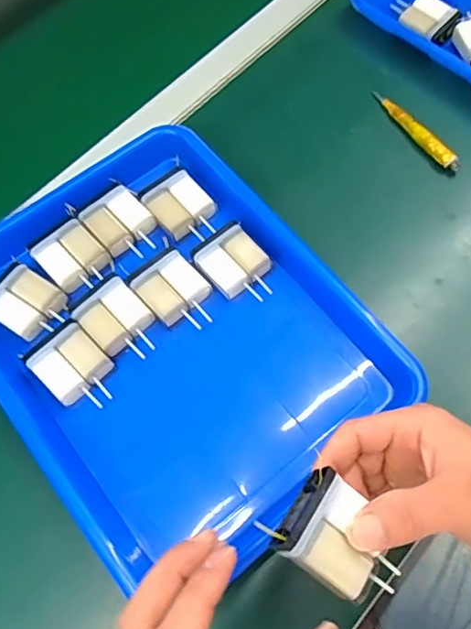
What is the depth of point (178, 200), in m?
0.45
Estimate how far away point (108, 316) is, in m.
0.41
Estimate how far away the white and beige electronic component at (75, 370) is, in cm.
40.3
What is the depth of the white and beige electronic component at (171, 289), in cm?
42.7
